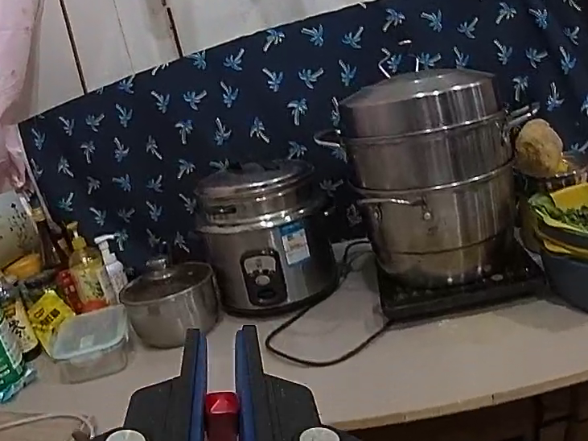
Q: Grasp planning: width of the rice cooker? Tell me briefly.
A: Looks like 9.0 inches.
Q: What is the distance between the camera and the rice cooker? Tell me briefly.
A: Looks like 34.5 inches.
